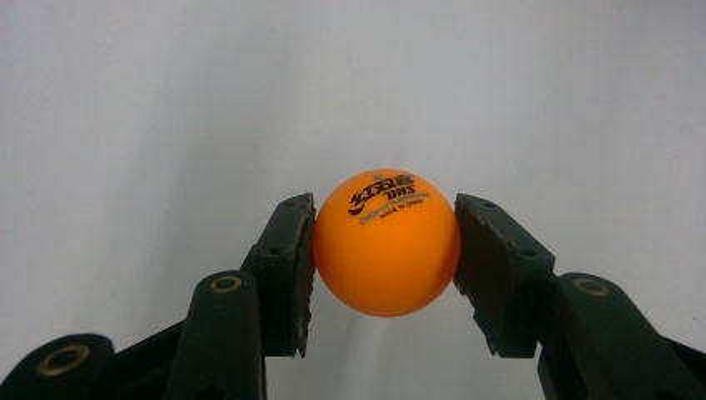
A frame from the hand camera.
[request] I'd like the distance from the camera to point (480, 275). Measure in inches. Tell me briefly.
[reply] That's 3.2 inches.
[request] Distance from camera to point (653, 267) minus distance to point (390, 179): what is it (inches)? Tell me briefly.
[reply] Point (653, 267) sits 3.1 inches further back.
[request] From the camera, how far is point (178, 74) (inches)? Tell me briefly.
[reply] It's 7.4 inches away.
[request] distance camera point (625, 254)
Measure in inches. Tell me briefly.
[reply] Roughly 6.4 inches from the viewpoint.
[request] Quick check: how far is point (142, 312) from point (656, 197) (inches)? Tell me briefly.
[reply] About 9.8 inches.
